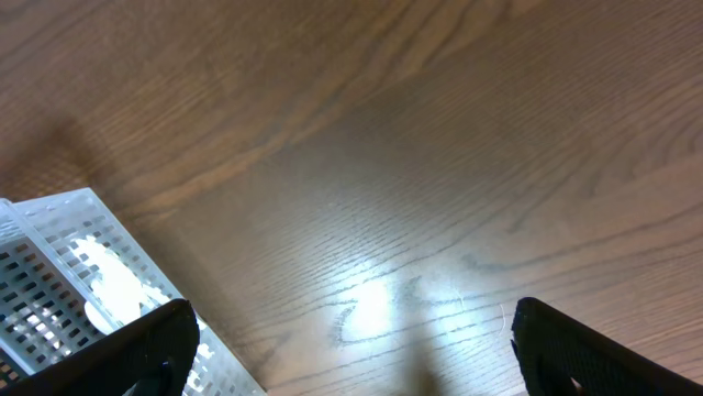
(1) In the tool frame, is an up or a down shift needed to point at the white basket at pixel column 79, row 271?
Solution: down
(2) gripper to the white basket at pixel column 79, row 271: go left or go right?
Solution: left
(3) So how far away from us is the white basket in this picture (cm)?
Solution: 31.1 centimetres
